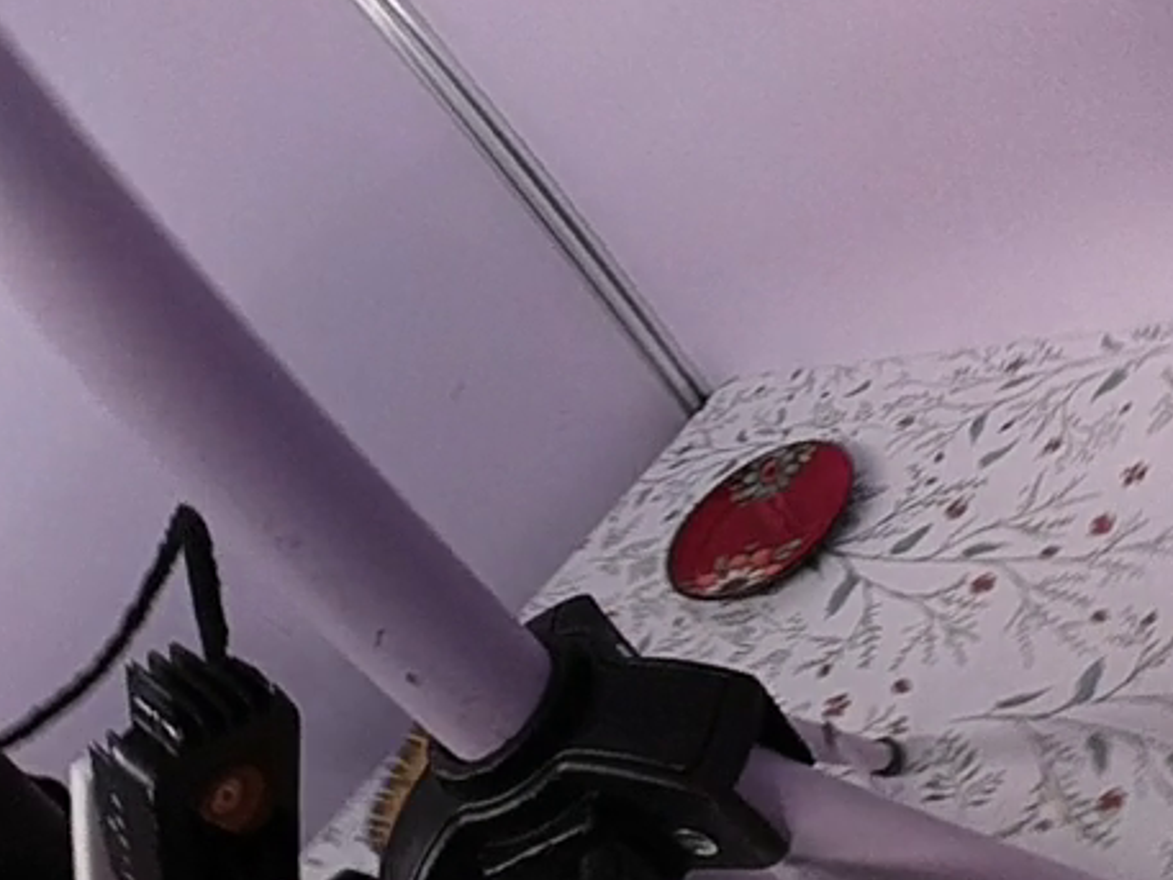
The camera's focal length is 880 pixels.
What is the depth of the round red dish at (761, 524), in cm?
65.2
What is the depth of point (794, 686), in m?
0.49
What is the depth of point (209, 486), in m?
0.09
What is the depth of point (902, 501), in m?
0.55
